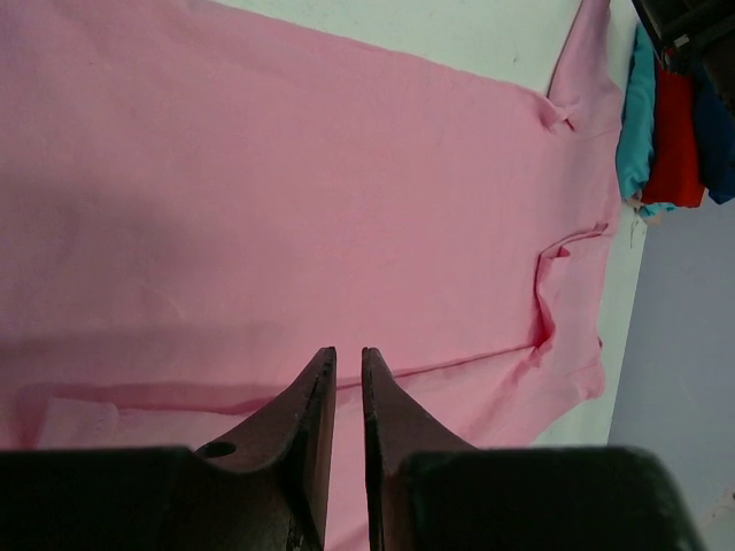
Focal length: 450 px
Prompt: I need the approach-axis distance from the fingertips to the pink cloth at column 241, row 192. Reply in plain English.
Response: Estimated 7.6 centimetres.

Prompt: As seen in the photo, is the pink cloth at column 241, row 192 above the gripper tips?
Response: Yes.

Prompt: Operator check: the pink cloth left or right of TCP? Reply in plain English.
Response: Looks like left.

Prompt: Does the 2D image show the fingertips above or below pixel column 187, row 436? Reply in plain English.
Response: The fingertips appear above pixel column 187, row 436 in the 2D image.

